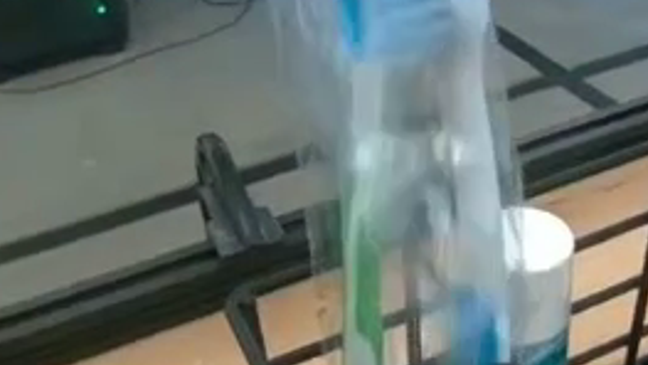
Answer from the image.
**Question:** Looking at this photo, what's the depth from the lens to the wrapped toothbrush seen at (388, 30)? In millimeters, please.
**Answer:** 99 mm.

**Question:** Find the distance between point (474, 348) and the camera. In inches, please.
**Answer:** 4.1 in.

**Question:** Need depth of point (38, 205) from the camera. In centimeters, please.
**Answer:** 204.4 cm.

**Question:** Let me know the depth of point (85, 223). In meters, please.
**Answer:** 1.956 m.

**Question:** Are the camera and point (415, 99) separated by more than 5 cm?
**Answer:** Yes.

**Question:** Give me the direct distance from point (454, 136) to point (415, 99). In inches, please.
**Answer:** 0.3 in.

